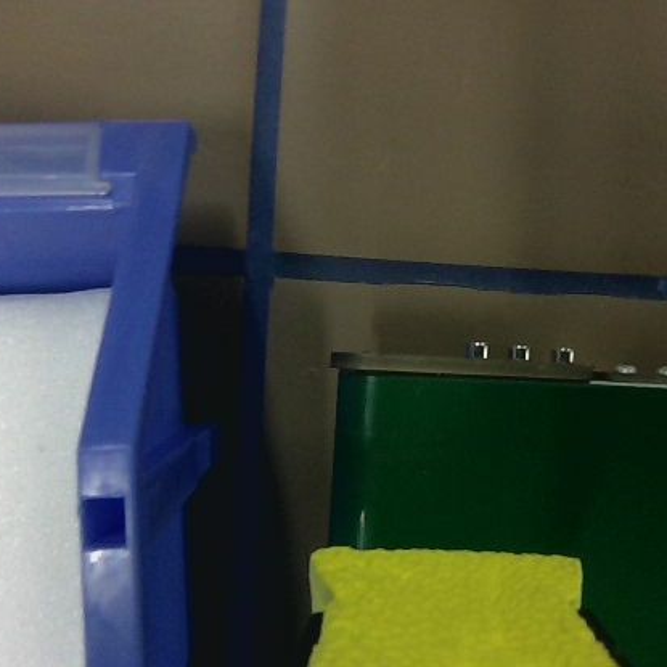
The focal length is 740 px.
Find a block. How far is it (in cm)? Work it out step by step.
Position in the image: (460, 650)
Endpoints: (309, 658), (613, 658)
Apparent size = 613 − 309 = 304 px
Real size ≈ 5.1 cm
Distance from the camera = focal length × real size / apparent size = 740 × 5.1 / 304 = 12.4 cm
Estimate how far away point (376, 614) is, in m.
0.136
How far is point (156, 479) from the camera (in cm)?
17.6
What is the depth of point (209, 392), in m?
0.292
